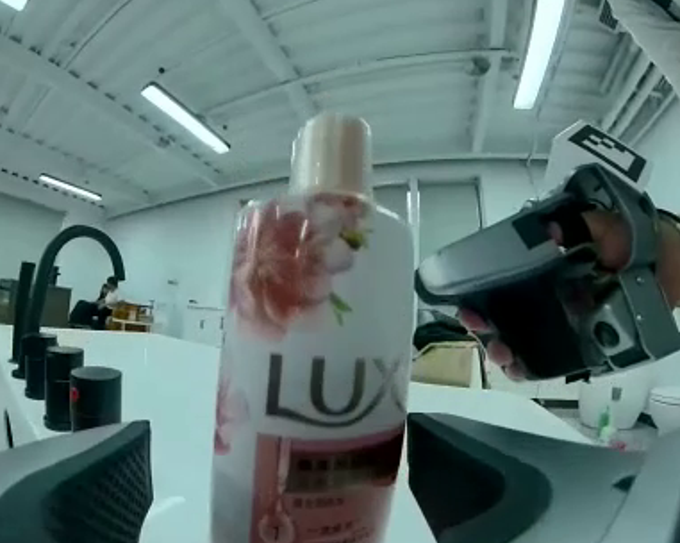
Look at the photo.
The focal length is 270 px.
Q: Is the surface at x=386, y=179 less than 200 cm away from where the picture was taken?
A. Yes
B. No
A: B
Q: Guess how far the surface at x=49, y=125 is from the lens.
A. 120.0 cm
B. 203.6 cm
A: B
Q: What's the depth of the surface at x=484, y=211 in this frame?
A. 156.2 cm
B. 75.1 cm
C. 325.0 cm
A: C
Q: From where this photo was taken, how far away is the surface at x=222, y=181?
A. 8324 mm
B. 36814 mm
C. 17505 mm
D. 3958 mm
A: D
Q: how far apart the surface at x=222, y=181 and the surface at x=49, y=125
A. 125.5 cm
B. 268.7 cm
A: B
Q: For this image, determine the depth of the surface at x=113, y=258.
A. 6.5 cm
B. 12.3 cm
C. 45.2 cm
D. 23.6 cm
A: C
